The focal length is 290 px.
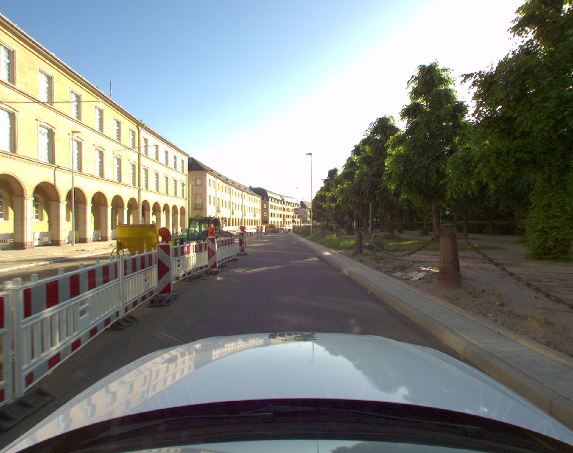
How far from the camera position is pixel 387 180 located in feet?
60.3

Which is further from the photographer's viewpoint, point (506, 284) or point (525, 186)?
point (525, 186)

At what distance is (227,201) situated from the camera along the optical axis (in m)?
79.7

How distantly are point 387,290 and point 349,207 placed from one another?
30.8m

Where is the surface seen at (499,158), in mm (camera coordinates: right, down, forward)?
(7256, -2287, 9715)

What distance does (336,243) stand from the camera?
16.2 meters

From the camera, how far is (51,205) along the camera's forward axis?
857 inches

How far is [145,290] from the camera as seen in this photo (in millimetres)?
5635

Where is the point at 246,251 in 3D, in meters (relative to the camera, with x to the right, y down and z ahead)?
(-2.40, 1.48, 17.40)

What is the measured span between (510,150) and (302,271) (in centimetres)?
834

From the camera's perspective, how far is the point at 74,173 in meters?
23.5

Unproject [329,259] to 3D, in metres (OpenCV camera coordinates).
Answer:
(1.74, 1.31, 11.66)

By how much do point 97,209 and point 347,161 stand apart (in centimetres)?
2773

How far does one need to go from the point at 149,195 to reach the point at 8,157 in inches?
762

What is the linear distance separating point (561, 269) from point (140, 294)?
10.1m

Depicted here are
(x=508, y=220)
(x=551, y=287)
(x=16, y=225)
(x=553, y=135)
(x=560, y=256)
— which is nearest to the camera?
(x=551, y=287)

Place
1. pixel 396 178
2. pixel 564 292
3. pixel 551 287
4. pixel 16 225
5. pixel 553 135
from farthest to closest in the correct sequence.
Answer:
pixel 16 225, pixel 396 178, pixel 553 135, pixel 551 287, pixel 564 292

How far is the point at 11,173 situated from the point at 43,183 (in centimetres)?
299

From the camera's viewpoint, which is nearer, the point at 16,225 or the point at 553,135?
the point at 553,135

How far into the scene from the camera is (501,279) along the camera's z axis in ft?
21.0

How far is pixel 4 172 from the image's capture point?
17338 millimetres

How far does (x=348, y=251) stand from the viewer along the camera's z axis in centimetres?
1325
